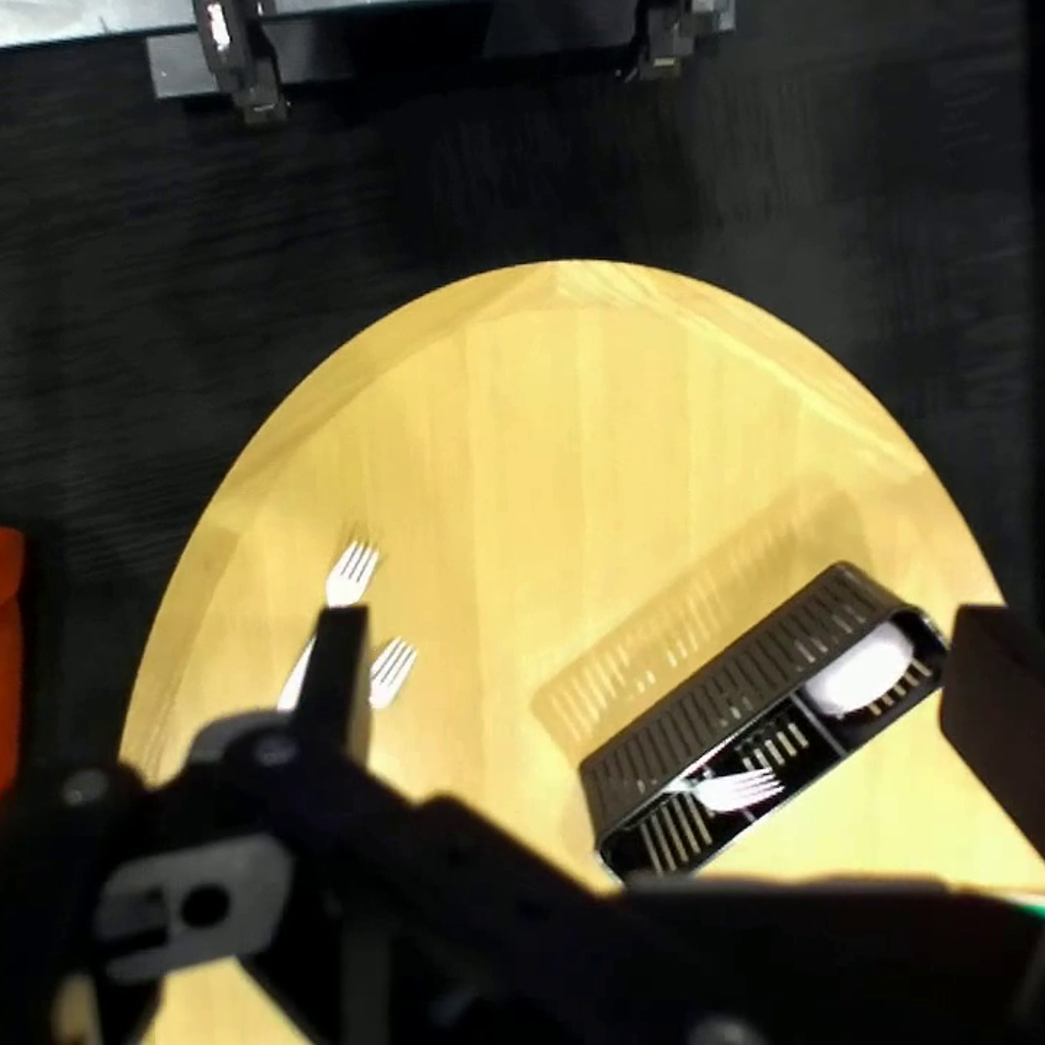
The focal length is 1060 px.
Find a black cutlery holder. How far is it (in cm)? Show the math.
Position in the image: (720, 707)
Edges: (596, 850), (910, 606)
Size in the image = sqrt((910 - 596)^2 + (850 - 606)^2) = 398 px
True size ≈ 27.4 cm
Depth = focal length * true size / size in the image = 1060 * 27.4 / 398 = 73.0 cm
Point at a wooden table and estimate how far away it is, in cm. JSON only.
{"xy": [520, 466], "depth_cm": 74.6}
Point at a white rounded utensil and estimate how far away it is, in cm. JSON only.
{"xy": [862, 671], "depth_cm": 70.4}
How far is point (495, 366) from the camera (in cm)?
72.6
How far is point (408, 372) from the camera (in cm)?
72.0
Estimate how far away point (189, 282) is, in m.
1.234
